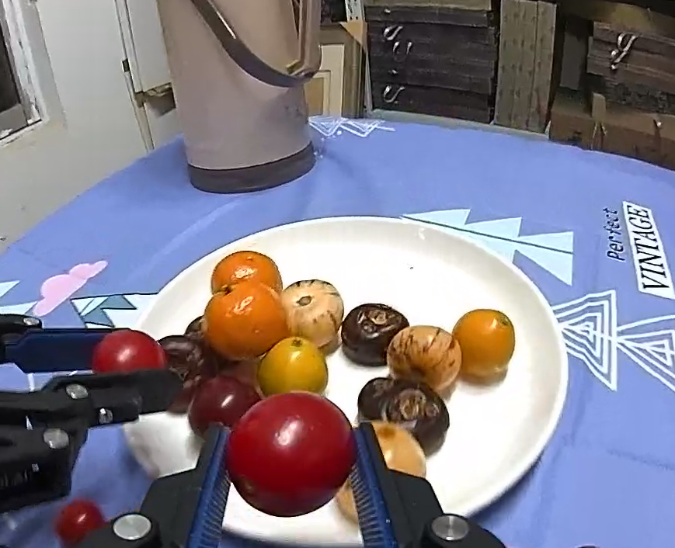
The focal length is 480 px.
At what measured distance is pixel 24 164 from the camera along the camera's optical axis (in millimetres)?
1176

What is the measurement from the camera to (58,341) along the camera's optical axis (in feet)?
0.540

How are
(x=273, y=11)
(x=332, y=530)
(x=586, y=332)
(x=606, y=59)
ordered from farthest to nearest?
(x=606, y=59) > (x=273, y=11) > (x=586, y=332) > (x=332, y=530)

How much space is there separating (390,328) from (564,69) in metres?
1.582

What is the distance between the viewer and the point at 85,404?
128mm

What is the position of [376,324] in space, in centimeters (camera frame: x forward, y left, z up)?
(27.8, -2.3, -2.9)

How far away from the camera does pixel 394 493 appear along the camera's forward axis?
0.087 meters

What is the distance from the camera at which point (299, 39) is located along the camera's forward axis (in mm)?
477

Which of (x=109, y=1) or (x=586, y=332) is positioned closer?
(x=586, y=332)

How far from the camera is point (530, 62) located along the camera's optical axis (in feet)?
3.932

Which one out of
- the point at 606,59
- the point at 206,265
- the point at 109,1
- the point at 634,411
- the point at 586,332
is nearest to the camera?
the point at 634,411

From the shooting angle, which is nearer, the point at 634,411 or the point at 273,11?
the point at 634,411

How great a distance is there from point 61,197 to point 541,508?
151.9 centimetres

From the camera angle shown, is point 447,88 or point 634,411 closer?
point 634,411

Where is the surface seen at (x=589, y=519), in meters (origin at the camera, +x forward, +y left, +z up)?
(0.191, -0.130, -0.117)

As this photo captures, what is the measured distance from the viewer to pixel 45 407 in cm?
11.5

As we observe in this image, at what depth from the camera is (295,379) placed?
9.38 inches

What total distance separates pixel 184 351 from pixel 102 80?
1.453m

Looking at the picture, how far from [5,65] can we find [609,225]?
1.593m

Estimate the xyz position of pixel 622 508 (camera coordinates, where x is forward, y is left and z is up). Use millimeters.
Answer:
(192, -151, -115)

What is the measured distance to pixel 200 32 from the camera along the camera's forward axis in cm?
43.2

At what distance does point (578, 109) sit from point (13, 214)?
1.705 m

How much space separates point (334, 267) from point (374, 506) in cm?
28.5
